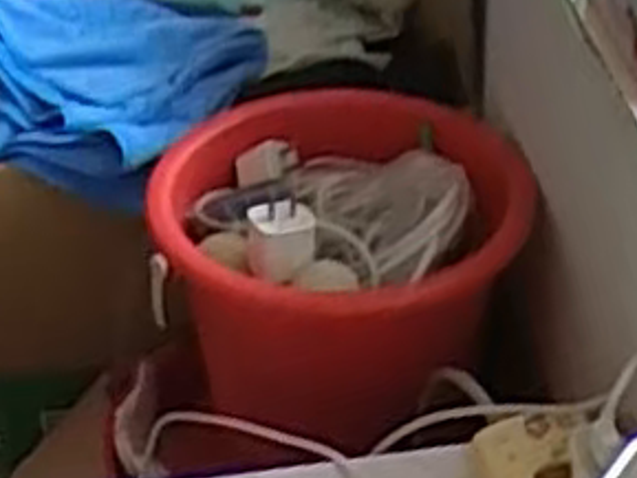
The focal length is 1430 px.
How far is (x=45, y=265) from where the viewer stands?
97.0cm

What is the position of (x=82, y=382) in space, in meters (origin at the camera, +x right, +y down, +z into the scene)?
(-0.162, 0.098, 1.001)

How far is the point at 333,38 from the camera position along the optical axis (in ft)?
3.413

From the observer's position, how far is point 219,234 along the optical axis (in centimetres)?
80.7

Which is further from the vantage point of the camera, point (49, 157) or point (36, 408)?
point (36, 408)

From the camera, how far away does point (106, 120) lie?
0.908m

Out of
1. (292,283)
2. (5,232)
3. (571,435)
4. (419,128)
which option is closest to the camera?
(571,435)

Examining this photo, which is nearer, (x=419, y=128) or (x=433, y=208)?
(x=433, y=208)

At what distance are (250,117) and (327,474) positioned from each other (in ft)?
0.935

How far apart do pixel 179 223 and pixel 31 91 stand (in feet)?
0.585

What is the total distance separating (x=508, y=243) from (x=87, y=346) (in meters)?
0.383

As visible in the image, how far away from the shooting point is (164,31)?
960 mm

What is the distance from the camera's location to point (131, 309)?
962mm

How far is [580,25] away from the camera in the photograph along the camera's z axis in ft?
2.204

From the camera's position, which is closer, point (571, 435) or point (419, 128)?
point (571, 435)

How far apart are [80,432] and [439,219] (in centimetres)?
35.9

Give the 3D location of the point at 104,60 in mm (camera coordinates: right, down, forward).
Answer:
(-145, -121, 971)

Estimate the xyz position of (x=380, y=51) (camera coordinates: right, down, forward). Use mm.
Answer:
(44, -135, 1023)

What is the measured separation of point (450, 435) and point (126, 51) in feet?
1.363

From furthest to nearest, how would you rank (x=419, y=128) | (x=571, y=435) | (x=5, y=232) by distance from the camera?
(x=5, y=232) > (x=419, y=128) > (x=571, y=435)

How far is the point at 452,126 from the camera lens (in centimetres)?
84.4

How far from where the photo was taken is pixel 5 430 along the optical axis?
3.559 feet

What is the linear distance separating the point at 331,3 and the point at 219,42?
0.130 m
